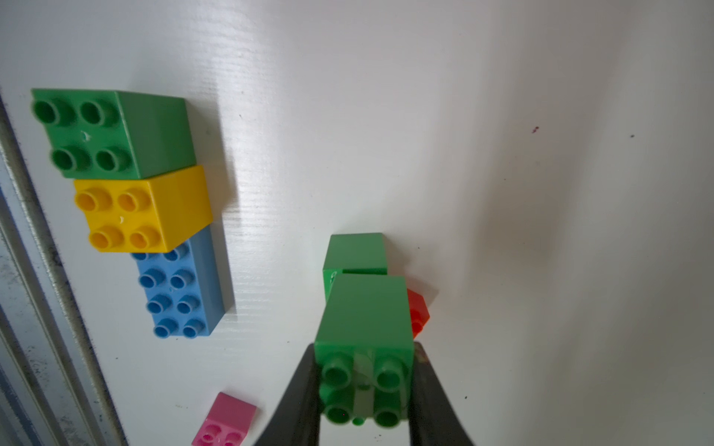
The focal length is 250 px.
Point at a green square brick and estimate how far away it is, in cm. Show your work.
Location: (355, 251)
Opposite edges: (323, 267), (386, 262)
Size in the image = sqrt((386 - 323)^2 + (267 - 262)^2) = 63 px
Actual size ≈ 3.3 cm
Depth = focal length * actual size / size in the image = 250 * 3.3 / 63 = 13.1 cm
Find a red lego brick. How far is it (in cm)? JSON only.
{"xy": [224, 429], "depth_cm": 18.1}
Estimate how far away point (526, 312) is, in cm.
18.2
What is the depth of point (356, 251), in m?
0.138
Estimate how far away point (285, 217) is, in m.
0.149
